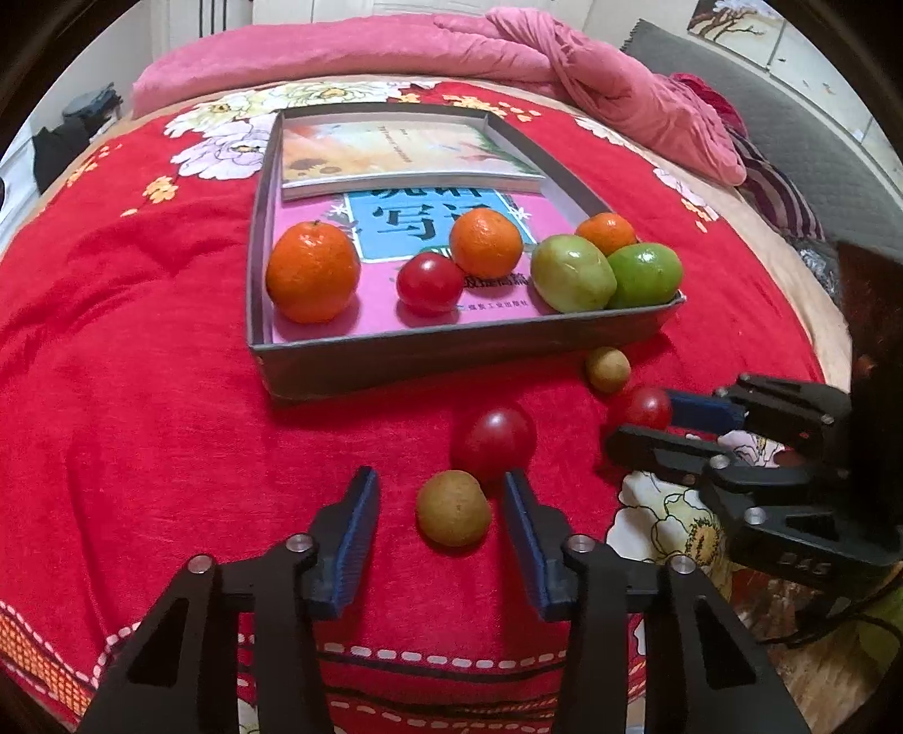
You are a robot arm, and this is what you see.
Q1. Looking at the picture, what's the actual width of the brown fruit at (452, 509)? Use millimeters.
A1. 26 mm

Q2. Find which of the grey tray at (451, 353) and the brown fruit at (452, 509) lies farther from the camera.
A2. the grey tray

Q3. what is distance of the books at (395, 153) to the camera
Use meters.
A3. 0.228 m

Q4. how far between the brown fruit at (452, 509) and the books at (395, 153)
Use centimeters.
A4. 25.6 cm

